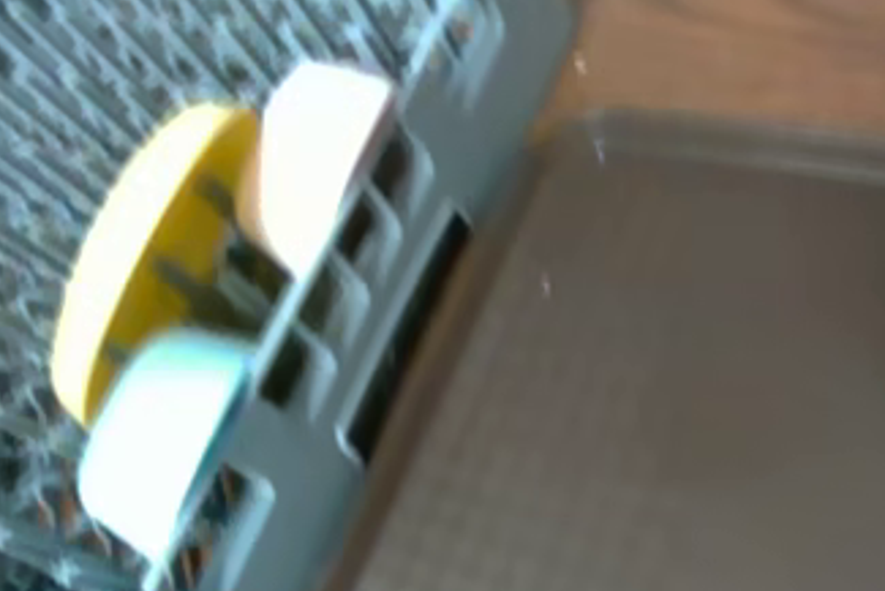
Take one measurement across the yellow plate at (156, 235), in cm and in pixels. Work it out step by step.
True span: about 16.0 cm
Edges: (72, 415), (226, 108)
Apparent span = sqrt((226 - 72)^2 + (415 - 108)^2) = 343 px
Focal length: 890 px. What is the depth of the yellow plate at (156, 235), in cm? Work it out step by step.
Distance = focal length * true span / apparent span = 890 * 16.0 / 343 = 41.5 cm
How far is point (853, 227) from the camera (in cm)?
43.2
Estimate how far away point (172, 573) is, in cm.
38.7
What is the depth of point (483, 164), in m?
0.499
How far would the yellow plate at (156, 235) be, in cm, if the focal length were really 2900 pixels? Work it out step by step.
Distance = focal length * true span / apparent span = 2900 * 16.0 / 343 = 135.3 cm
